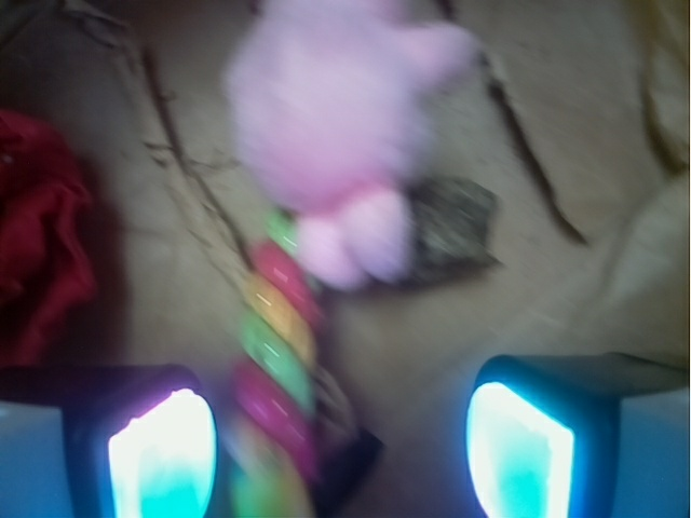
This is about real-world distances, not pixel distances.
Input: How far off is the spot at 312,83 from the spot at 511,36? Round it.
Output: About 4 in.
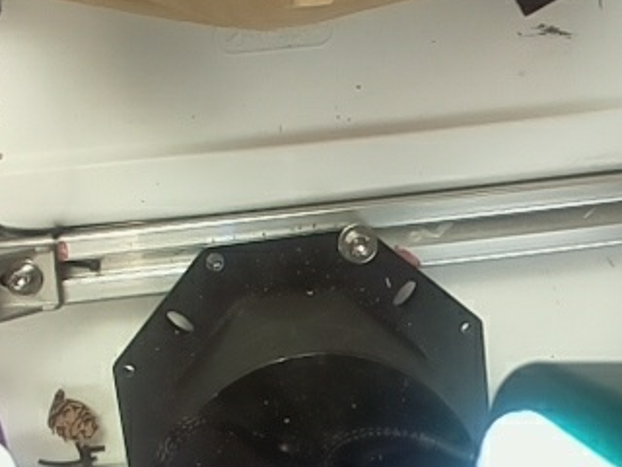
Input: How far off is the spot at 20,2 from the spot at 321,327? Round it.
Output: About 7 in.
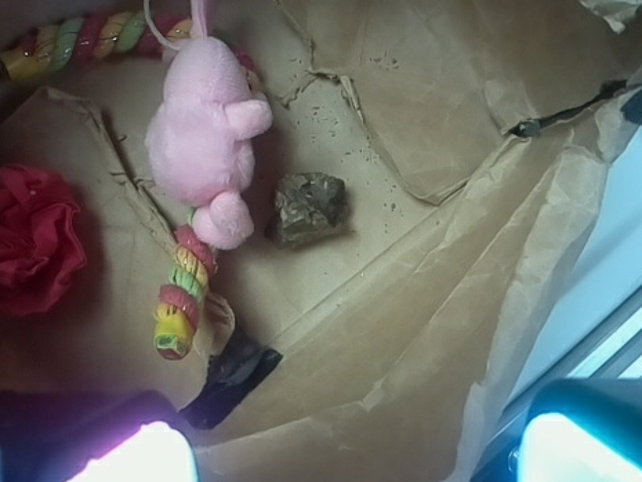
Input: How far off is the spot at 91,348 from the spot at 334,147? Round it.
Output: About 6 in.
